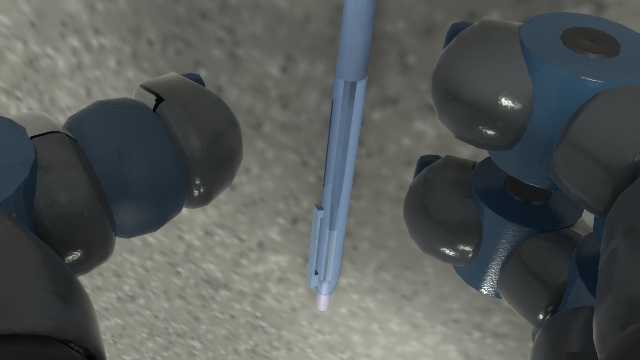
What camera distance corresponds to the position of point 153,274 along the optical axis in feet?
0.80

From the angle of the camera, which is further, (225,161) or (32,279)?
(225,161)

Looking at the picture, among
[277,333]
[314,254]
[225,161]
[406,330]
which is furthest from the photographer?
[277,333]

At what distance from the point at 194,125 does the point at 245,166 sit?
9.4 centimetres

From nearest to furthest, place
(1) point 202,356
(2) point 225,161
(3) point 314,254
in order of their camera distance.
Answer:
(2) point 225,161
(3) point 314,254
(1) point 202,356

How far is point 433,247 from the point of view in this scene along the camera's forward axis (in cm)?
10.9

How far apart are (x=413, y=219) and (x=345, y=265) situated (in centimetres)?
9.1

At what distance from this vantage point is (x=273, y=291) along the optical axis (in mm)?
221

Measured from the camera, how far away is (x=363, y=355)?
226mm

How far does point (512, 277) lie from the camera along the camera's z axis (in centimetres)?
10.0

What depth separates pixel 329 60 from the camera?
0.493 ft

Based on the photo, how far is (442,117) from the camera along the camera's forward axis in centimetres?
9.3

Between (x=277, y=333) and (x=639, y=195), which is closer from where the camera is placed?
(x=639, y=195)

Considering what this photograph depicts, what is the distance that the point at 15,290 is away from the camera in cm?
6.3

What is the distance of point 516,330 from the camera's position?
7.42 inches

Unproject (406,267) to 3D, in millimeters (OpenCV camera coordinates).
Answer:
(29, 29, 188)

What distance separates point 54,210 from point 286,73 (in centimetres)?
9.0

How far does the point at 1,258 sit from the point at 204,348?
0.701 feet

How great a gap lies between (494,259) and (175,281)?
0.17 metres

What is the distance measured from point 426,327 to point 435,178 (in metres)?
0.11

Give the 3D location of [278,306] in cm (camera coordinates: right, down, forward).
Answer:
(-1.7, 5.1, 22.6)

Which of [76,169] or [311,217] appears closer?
[76,169]

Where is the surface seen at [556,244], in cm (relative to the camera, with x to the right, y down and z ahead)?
(4.1, 1.1, 9.6)
